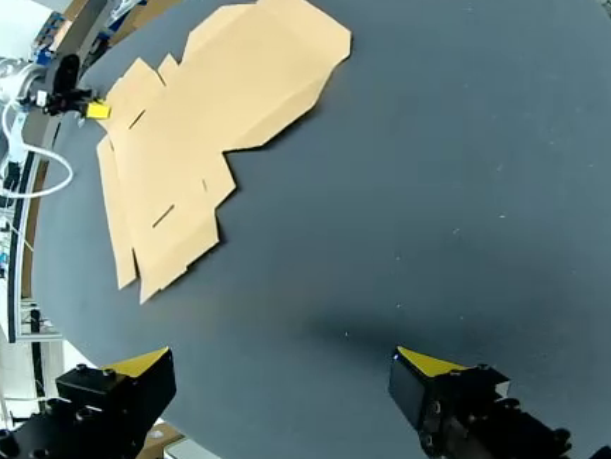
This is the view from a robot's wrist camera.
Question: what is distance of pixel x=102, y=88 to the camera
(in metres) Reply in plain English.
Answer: Maybe 0.513 metres.

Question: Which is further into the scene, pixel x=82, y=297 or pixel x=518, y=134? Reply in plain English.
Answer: Farther: pixel x=82, y=297

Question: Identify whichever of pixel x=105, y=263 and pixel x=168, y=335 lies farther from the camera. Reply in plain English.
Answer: It would be pixel x=105, y=263.

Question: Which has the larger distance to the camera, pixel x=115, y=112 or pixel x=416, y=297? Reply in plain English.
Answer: Pixel x=115, y=112 sits farther back.

